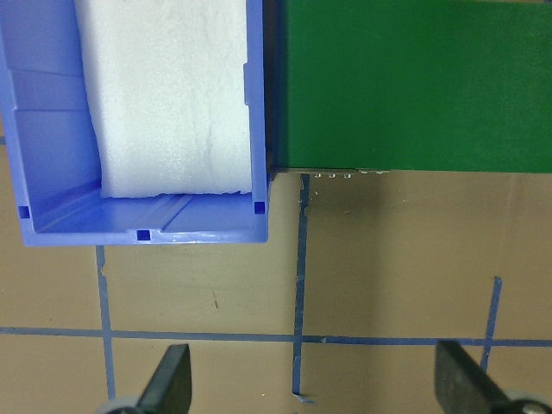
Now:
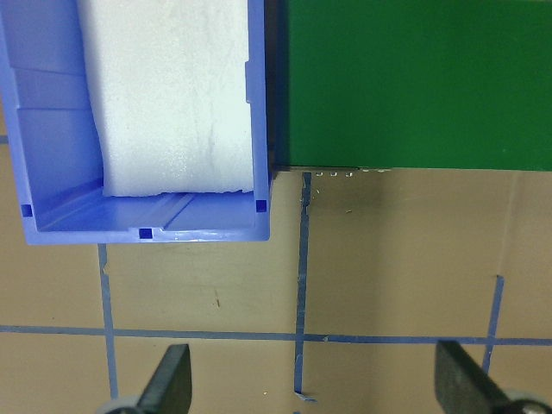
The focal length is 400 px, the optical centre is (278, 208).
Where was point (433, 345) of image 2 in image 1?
[432, 346]
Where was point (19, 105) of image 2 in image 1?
[16, 107]
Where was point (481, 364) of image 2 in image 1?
[480, 365]
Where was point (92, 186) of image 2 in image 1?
[90, 187]
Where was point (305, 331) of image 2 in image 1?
[303, 333]
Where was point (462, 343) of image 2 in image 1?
[462, 344]
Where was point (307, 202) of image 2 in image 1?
[305, 203]
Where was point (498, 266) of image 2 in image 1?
[496, 267]
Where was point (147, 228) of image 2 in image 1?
[145, 230]
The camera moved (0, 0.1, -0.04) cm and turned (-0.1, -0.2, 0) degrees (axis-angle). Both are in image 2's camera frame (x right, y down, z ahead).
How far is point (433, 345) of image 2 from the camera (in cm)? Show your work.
Same point in image 1: (432, 346)
Lens distortion: small
Corrected for the turn = (432, 346) rotated by (0.1, 0.2, 0) degrees = (434, 345)
Shift in x = 434 − 433 = 1 px, too small to triangulate
Depth by eye ≈ 50.6 cm
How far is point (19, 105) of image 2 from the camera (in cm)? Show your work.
Same point in image 1: (16, 107)
Lens distortion: small
Corrected for the turn = (16, 107) rotated by (0.1, 0.2, 0) degrees = (18, 106)
Shift in x = 18 − 19 = -1 px, too small to triangulate
Depth by eye ≈ 30.4 cm
